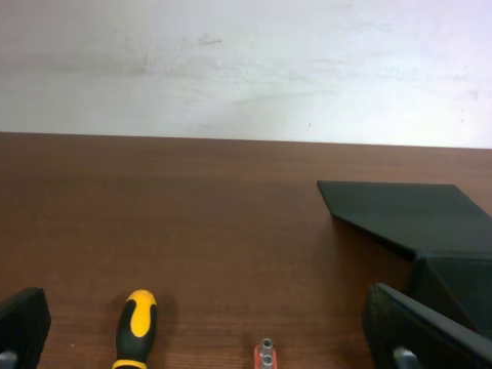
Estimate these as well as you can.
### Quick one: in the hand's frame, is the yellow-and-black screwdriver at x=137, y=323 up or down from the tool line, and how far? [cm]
down: 13.0

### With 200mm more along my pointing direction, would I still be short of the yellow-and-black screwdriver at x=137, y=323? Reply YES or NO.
NO

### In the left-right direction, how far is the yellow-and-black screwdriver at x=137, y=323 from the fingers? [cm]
left: 5.2

